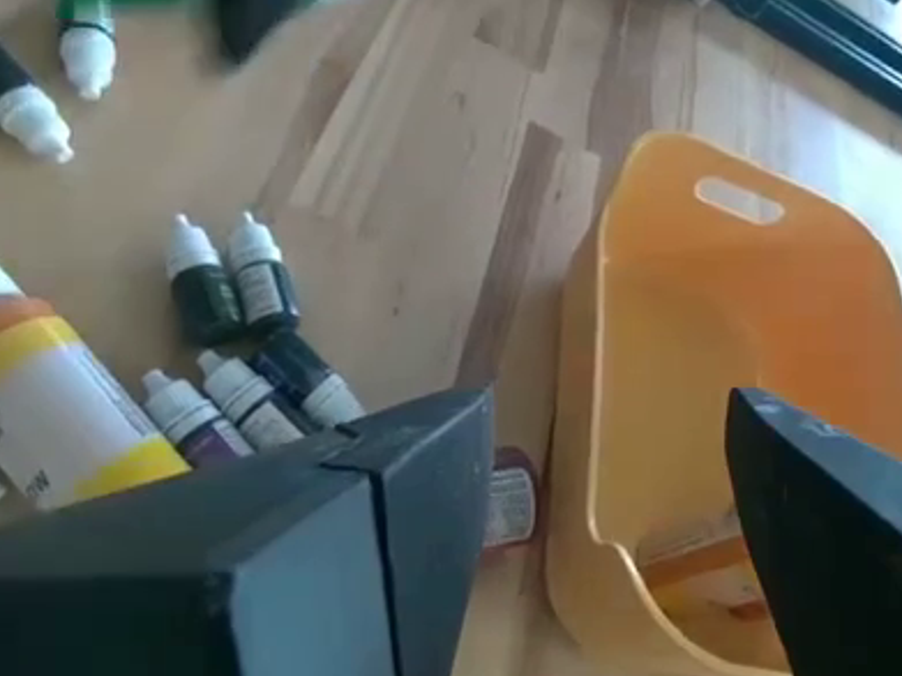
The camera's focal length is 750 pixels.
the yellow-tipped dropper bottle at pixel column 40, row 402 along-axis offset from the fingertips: 3.1 in.
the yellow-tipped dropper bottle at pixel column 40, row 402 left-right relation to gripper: Left.
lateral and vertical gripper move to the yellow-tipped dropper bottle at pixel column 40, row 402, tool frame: Left 5.8 in; down 1.7 in.
